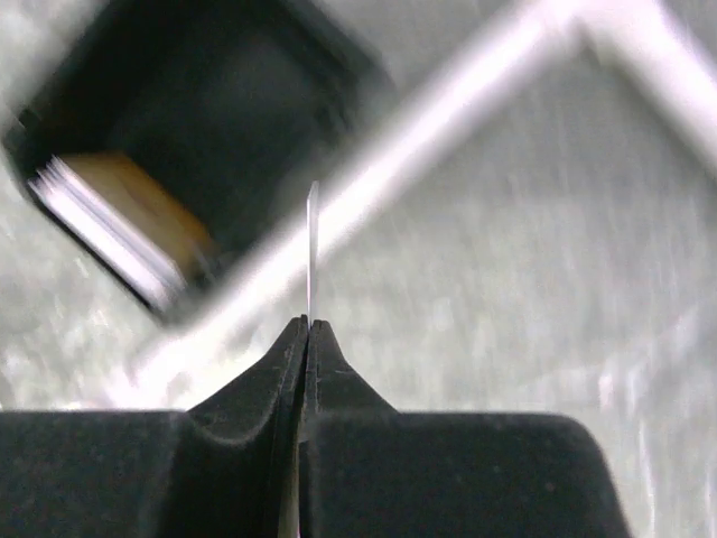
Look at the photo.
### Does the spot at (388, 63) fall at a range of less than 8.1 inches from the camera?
no

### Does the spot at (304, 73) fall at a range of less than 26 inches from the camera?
yes

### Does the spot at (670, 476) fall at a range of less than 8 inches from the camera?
no

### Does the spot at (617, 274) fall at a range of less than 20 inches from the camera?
yes

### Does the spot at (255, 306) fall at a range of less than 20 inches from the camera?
yes

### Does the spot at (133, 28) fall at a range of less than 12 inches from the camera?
yes

